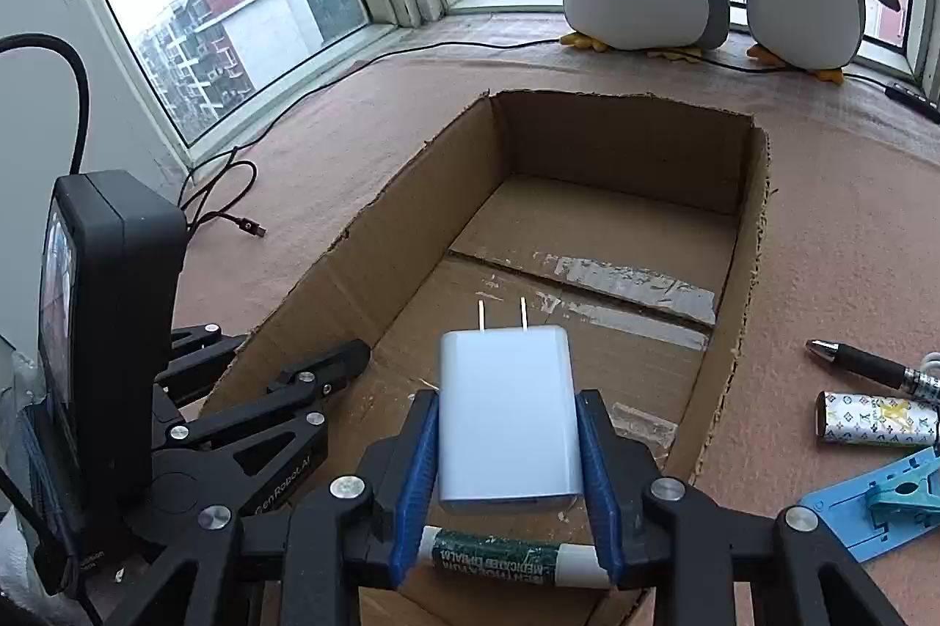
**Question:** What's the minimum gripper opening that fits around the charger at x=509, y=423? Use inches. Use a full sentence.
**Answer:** The span of the charger at x=509, y=423 from edge to edge is 1.3 in.

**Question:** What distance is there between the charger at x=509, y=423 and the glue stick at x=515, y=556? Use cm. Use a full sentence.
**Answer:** As the crow flies, the charger at x=509, y=423 to the glue stick at x=515, y=556 is 6.4 cm.

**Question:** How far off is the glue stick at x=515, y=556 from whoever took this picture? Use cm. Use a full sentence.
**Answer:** The z-distance from the camera to the glue stick at x=515, y=556 is 13.4 cm.

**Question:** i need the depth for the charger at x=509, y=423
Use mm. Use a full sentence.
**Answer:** Relative to the camera, the charger at x=509, y=423 sits at a depth of 107 mm.

